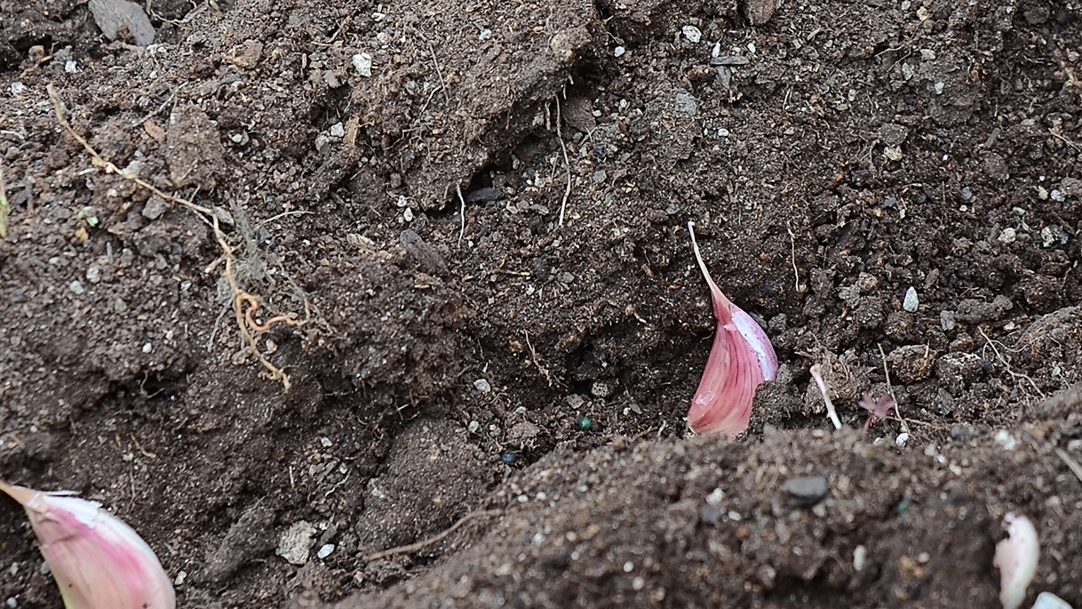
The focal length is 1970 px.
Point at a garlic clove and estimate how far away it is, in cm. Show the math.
Pixel: (728, 365)
Endpoints: (695, 227), (728, 433)
Size in the image = sqrt((728 - 695)^2 + (433 - 227)^2) = 209 px
Actual size: about 4.0 cm
Distance from the camera = focal length * actual size / size in the image = 1970 * 4.0 / 209 = 37.7 cm
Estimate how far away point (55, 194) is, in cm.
36.8
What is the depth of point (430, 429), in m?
0.371
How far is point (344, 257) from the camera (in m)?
0.374
